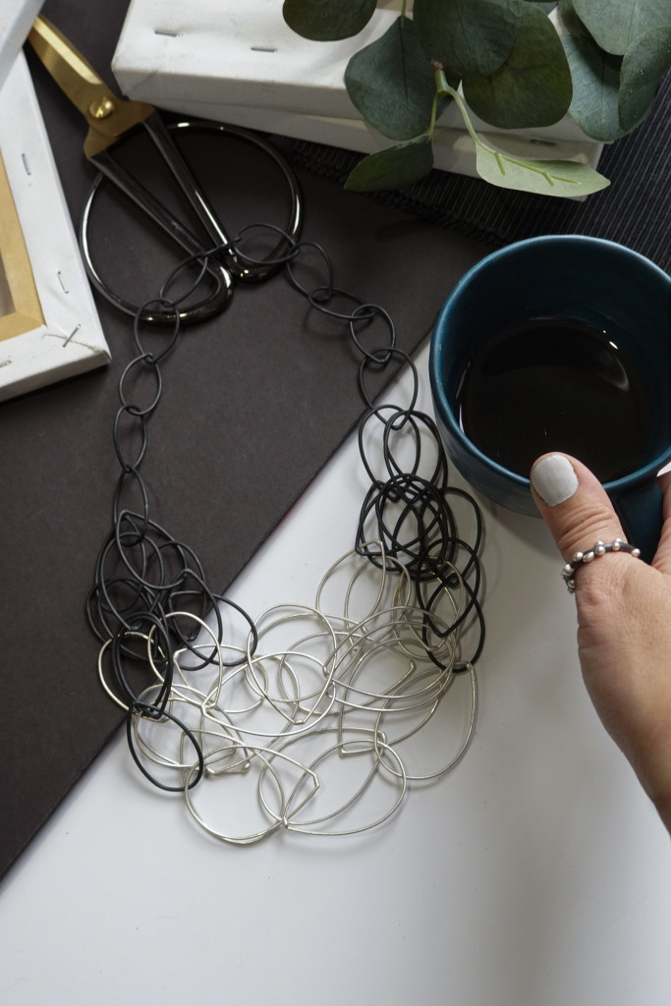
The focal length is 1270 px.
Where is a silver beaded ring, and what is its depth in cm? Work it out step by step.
Position in the image: (593, 555)
Opposite edges: (561, 575), (634, 545)
Span in pixels = sqrt((634 - 561)^2 + (575 - 545)^2) = 79 px
Physical span ≈ 2.5 cm
Distance = focal length * physical span / span in pixels = 1270 * 2.5 / 79 = 40.2 cm
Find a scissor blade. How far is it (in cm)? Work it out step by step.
Position in the image: (85, 87)
Opposite edges: (33, 24), (122, 134)
Span in pixels = sqrt((122 - 33)^2 + (134 - 24)^2) = 141 px
Physical span ≈ 5.7 cm
Distance = focal length * physical span / span in pixels = 1270 * 5.7 / 141 = 51.3 cm
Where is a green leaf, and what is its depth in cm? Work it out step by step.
Position in the image: (537, 174)
Opposite edges: (475, 164), (609, 184)
Span in pixels = sqrt((609 - 475)^2 + (184 - 164)^2) = 135 px
Physical span ≈ 4.8 cm
Distance = focal length * physical span / span in pixels = 1270 * 4.8 / 135 = 45.2 cm
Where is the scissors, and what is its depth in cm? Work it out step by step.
Position in the image: (145, 118)
Opposite edges: (34, 22), (243, 281)
Span in pixels = sqrt((243 - 34)^2 + (281 - 22)^2) = 333 px
Physical span ≈ 13.4 cm
Distance = focal length * physical span / span in pixels = 1270 * 13.4 / 333 = 51.1 cm
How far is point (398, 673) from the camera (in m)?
0.468
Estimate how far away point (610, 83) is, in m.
0.455
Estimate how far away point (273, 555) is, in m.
0.484
